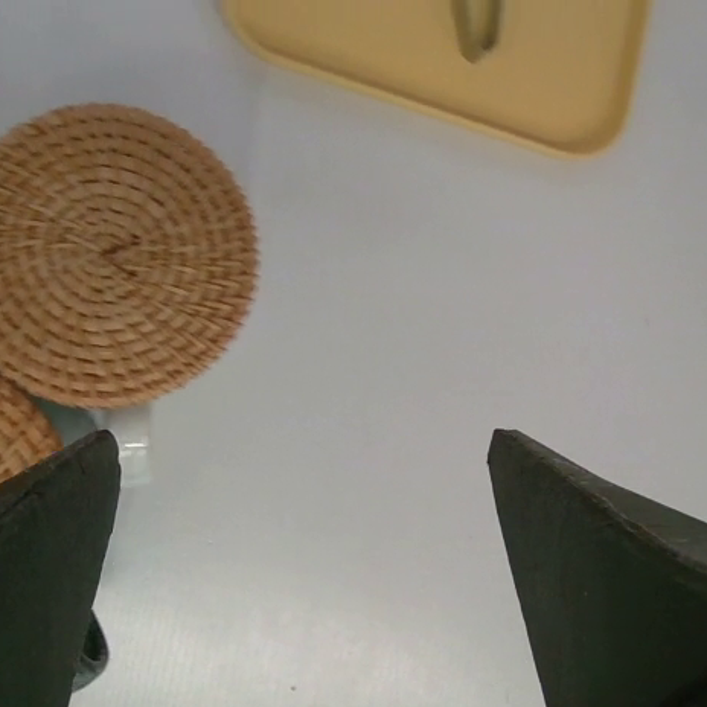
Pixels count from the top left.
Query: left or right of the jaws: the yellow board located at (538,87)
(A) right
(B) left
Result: (A)
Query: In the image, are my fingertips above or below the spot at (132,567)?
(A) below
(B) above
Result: (B)
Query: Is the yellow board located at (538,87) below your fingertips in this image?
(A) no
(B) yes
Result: (A)
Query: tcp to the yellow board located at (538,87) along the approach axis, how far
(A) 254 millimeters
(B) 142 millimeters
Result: (A)
